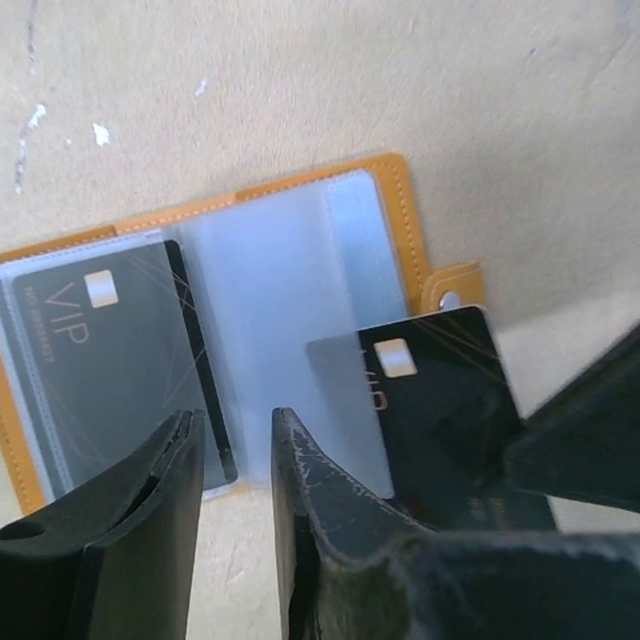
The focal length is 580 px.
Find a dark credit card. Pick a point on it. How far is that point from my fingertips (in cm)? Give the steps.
Where the fingertips would meet: pixel (235, 422), depth: about 14.8 cm
Dark credit card: pixel (447, 414), depth: about 15.4 cm
Forward = object depth - fingertip depth = 15.4 - 14.8 = 0.6 cm
Right of the fingertips: about 5.6 cm
Down from the fingertips: about -0.1 cm
Total distance = sqrt(forward^2 + right^2 + down^2) = sqrt(0.6^2 + 5.6^2 + (-0.1)^2) = 5.6 cm
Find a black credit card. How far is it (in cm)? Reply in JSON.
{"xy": [98, 316], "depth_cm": 18.3}
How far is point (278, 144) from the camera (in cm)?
19.6
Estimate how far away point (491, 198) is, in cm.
20.3
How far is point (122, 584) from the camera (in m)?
0.062
